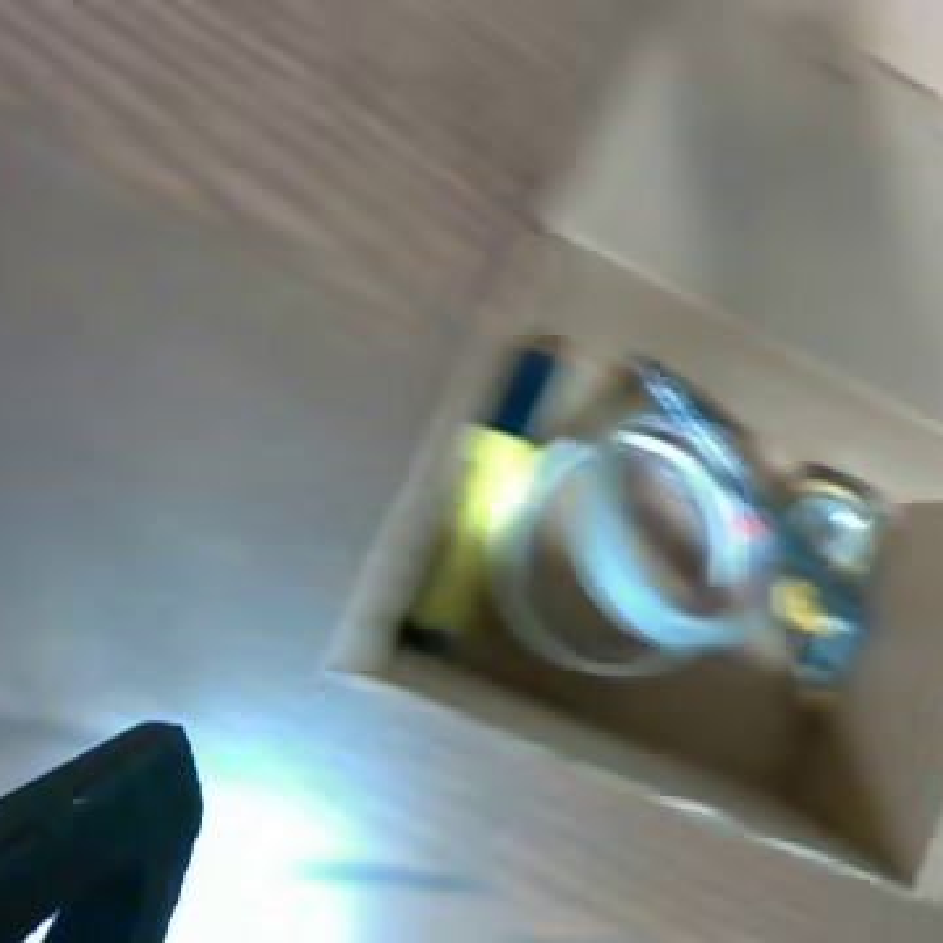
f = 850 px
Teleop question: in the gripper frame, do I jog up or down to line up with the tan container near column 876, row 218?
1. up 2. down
1
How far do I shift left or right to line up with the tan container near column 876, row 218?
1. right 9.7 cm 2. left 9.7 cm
1
